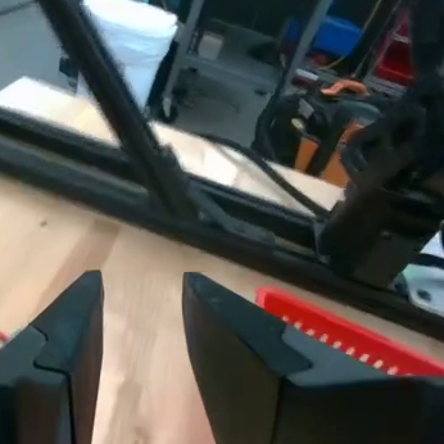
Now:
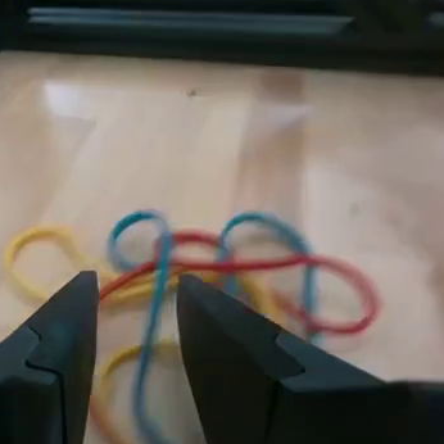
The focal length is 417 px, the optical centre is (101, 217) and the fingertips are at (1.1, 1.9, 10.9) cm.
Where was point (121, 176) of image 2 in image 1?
out of view
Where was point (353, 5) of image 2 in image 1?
[147, 182]
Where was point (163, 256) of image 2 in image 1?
out of view
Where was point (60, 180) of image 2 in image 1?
out of view
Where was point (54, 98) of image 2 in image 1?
out of view
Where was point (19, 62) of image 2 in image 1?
out of view
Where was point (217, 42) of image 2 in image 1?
[73, 189]
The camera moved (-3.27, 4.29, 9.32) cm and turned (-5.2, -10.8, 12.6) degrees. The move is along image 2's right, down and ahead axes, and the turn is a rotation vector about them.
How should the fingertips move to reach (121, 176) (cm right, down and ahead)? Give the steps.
Same point in image 1: out of view, so can't triangulate
Depth by eye ≈ 17.0 cm
Right of the camera = (x - centre x) × depth / focal length = (121 - 101) × 17.0 / 417 = 0.8 cm
Down from the camera = (y - centre y) × depth / focal length = (176 - 217) × 17.0 / 417 = -1.7 cm
Offset = (right, down, depth) - fingertips = (0.8, -1.7, 17.0) - (1.1, 1.9, 10.9) = (-0.3, -3.6, 6.1) cm
Between the fingers? no
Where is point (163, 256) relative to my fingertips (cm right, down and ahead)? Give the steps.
Same point in image 1: out of view, so can't triangulate
Depth by eye ≈ 13.8 cm
Right of the camera = (x - centre x) × depth / focal length = (163 - 101) × 13.8 / 417 = 2.1 cm
Down from the camera = (y - centre y) × depth / focal length = (256 - 217) × 13.8 / 417 = 1.3 cm
Offset = (right, down, depth) - fingertips = (2.1, 1.3, 13.8) - (1.1, 1.9, 10.9) = (1.0, -0.6, 2.9) cm
Between the fingers? no
